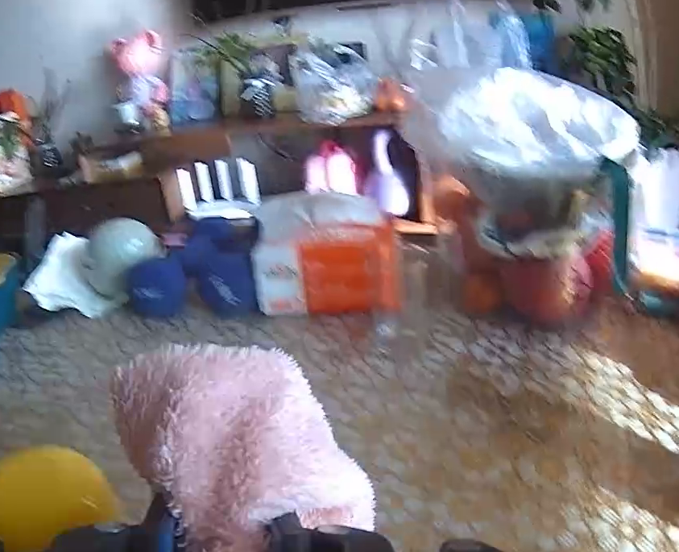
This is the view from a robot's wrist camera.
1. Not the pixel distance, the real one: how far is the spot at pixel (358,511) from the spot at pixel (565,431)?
0.31 meters.
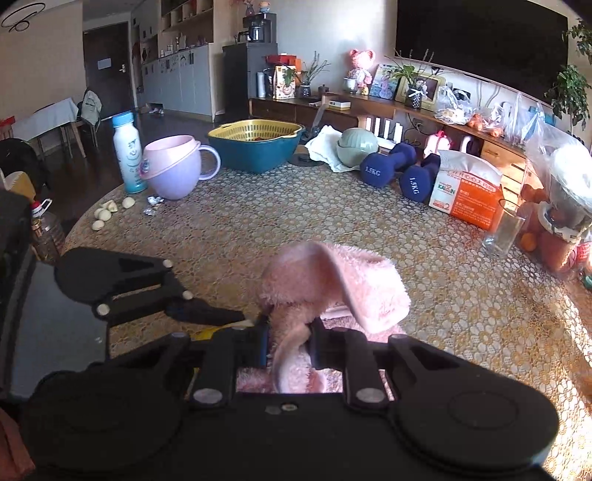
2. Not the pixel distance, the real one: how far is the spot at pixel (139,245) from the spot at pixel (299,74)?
2.41 meters.
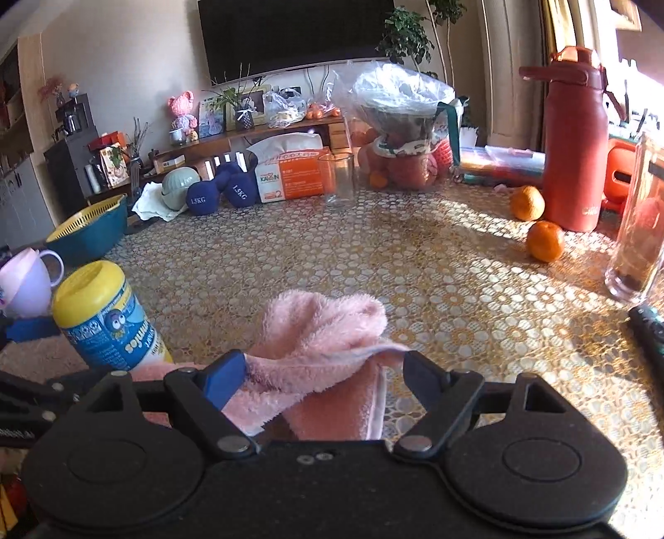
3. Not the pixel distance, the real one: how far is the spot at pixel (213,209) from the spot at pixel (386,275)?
0.37 meters.
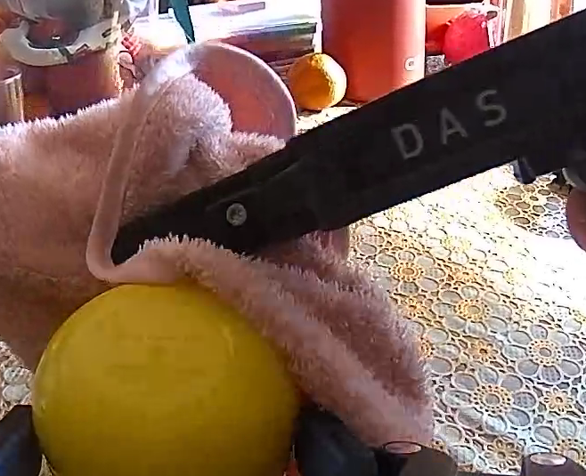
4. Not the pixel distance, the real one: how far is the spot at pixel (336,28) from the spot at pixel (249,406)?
0.54 meters.
